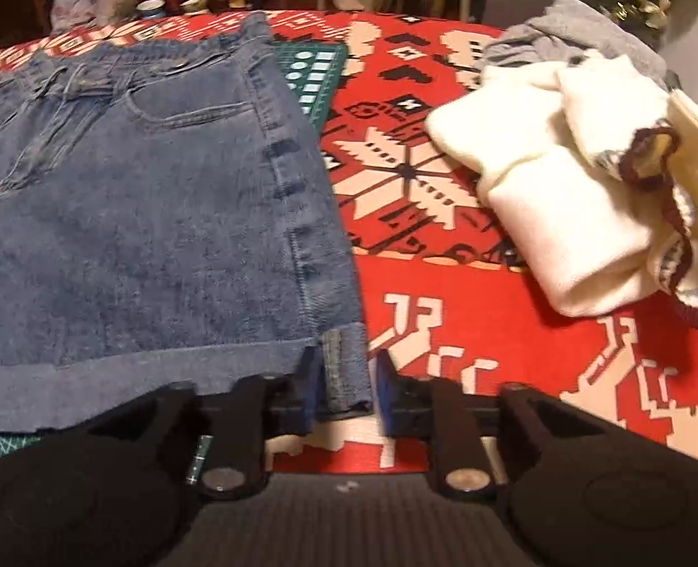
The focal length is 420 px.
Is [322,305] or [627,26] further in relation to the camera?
[627,26]

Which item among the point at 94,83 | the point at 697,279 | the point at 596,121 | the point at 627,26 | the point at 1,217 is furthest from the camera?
the point at 627,26

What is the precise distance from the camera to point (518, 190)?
0.20 metres

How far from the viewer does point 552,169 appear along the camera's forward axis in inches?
7.68

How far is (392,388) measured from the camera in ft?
0.33

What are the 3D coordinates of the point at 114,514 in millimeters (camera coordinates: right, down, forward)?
(-32, 33, 44)

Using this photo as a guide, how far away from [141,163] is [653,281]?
30.6cm

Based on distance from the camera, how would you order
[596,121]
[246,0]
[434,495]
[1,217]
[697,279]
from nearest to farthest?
1. [434,495]
2. [697,279]
3. [596,121]
4. [1,217]
5. [246,0]

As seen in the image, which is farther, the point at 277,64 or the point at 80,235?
the point at 277,64

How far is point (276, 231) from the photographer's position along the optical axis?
20.1 cm

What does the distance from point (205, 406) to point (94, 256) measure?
0.16m

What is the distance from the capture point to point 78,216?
209mm

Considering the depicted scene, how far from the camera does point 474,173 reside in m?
0.24

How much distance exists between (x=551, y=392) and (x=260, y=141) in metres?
0.21

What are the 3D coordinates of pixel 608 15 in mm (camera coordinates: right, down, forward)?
(871, -869, 962)

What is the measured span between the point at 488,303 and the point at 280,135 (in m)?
0.16

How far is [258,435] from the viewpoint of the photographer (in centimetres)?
7.0

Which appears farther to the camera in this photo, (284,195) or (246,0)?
(246,0)

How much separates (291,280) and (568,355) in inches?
5.45

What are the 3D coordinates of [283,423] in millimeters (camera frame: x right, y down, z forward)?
(-14, 31, 88)

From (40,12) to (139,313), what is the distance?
232.4 centimetres

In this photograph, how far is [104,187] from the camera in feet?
0.72

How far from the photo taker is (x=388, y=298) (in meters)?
0.20
